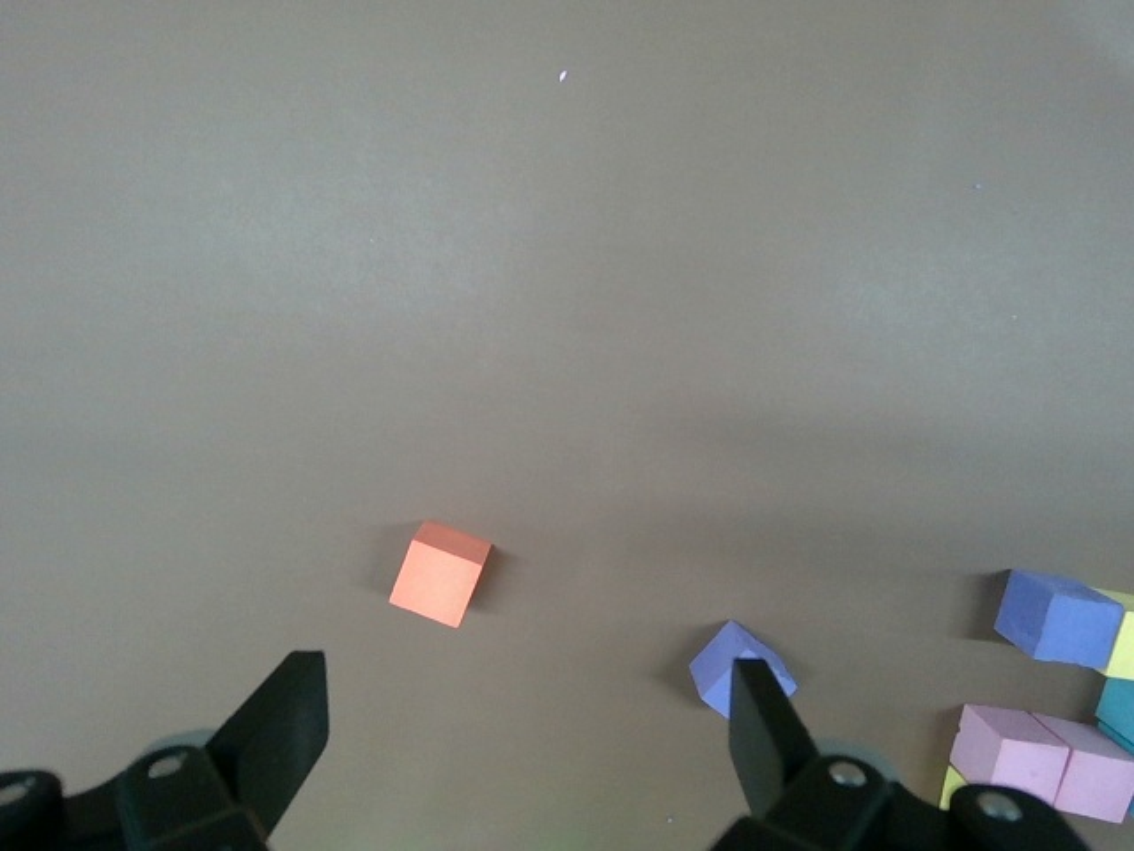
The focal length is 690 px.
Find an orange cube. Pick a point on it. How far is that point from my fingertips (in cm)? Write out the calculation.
Where the fingertips would meet: at (529, 692), depth ~ 16.4 cm
Orange cube: at (443, 566), depth ~ 56.5 cm
Ahead = object depth - fingertip depth = 56.5 - 16.4 = 40.1 cm
Right of the fingertips ~ -9.6 cm
Down from the fingertips ~ 4.7 cm
Distance = sqrt(ahead**2 + right**2 + down**2) = sqrt(40.1**2 + (-9.6)**2 + 4.7**2) = 41.5 cm
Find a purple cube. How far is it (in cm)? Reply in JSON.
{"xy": [1056, 619], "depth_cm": 56.8}
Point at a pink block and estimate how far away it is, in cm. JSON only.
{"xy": [1001, 749], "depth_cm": 59.4}
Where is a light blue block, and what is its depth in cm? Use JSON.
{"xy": [734, 642], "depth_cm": 60.3}
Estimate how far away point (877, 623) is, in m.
0.635
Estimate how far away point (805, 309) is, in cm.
58.7
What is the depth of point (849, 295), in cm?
58.5
